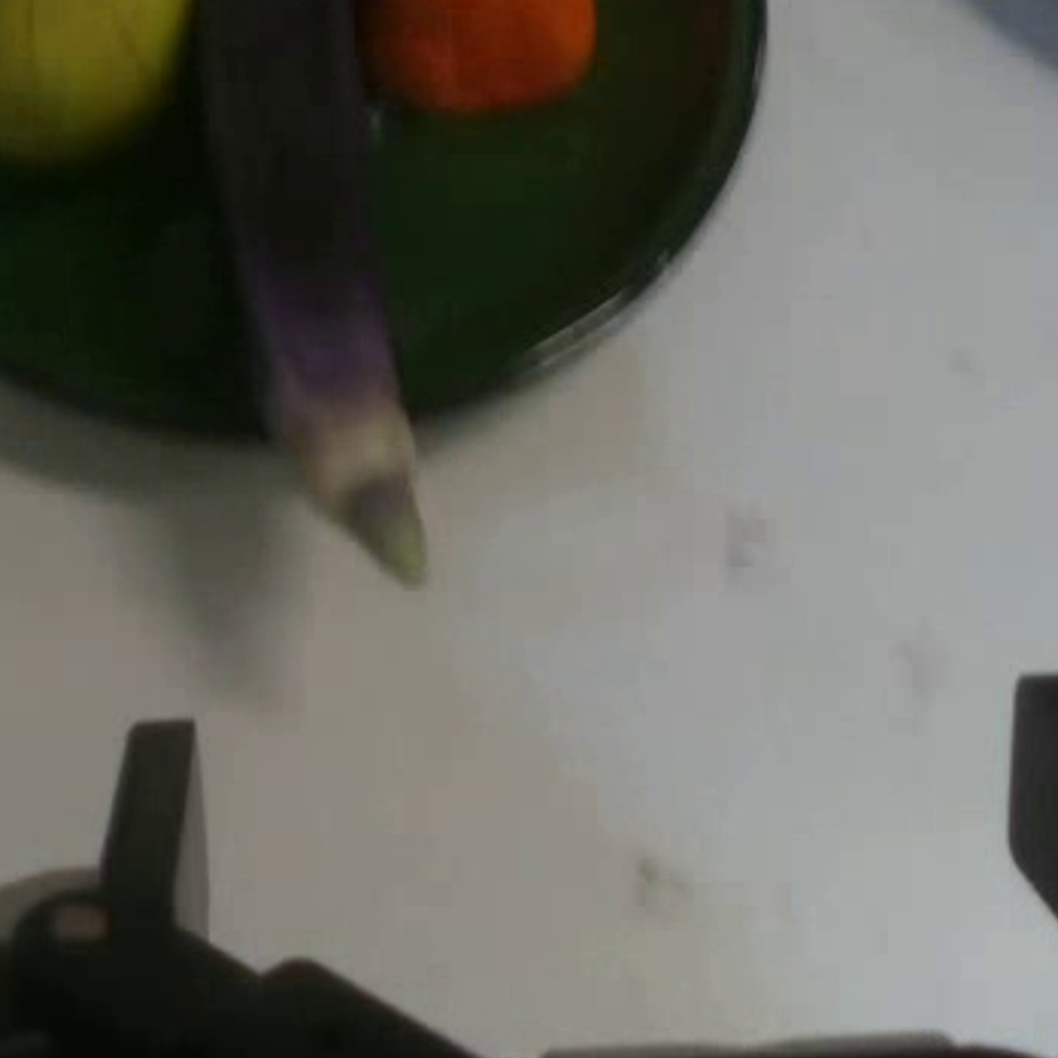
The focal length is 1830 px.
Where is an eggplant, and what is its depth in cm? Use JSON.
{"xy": [289, 110], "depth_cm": 38.8}
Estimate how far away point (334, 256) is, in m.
0.370
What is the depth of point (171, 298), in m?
0.418
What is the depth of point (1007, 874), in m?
0.371
